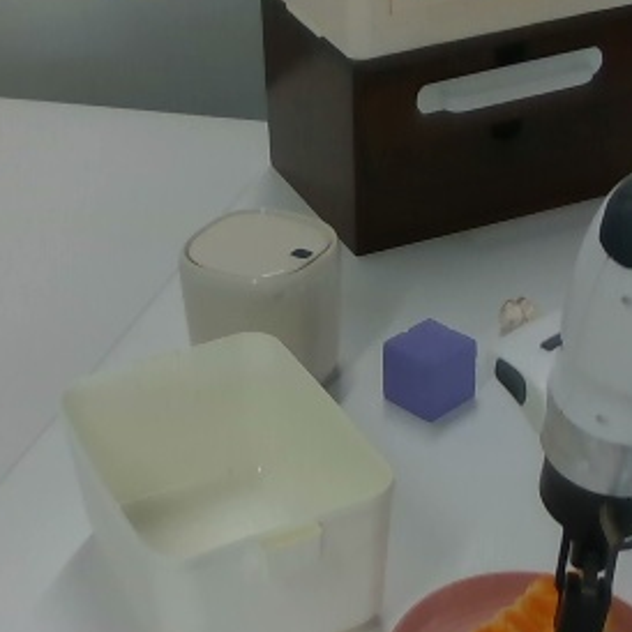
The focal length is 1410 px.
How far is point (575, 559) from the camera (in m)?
0.851
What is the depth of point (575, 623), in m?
0.850
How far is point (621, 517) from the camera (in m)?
0.815
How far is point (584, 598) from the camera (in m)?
0.833
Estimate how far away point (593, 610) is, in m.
0.837
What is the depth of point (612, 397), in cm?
73.0
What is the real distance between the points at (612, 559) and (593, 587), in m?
0.043
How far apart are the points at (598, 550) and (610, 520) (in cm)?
3.1
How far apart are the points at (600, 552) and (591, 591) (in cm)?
2.7
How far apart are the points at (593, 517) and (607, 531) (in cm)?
1.5
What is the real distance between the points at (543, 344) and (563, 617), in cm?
16.6
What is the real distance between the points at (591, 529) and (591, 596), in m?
0.040
